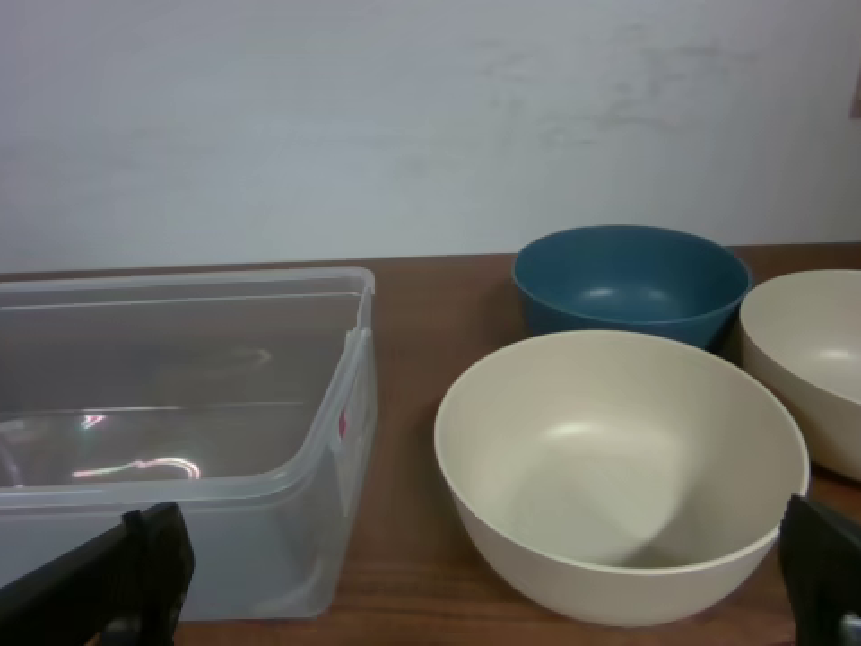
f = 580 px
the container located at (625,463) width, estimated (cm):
16
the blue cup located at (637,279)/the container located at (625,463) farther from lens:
blue cup
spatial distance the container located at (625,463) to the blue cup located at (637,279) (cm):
21
